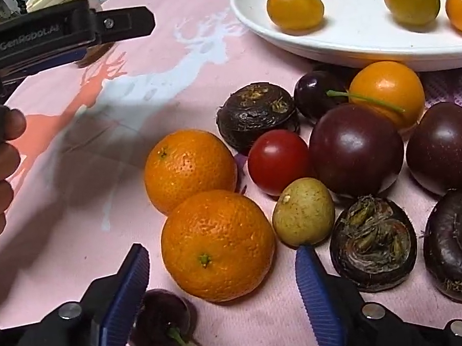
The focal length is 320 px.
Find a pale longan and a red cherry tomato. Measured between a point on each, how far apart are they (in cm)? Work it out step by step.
Pale longan: at (303, 212), depth: about 11.4 cm
Red cherry tomato: at (279, 161), depth: about 13.1 cm
Difference across the image: about 2.1 cm
Depth difference = 13.1 - 11.4 = 1.7 cm
Total distance = sqrt(difference across the image^2 + depth difference^2) = sqrt(2.1^2 + 1.7^2) = 2.7 cm
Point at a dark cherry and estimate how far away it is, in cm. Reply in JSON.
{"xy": [163, 321], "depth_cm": 11.0}
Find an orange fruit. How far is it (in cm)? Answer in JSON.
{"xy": [388, 91], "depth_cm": 12.5}
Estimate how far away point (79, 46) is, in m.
0.114
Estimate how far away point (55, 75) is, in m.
0.379
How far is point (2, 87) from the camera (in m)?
0.128
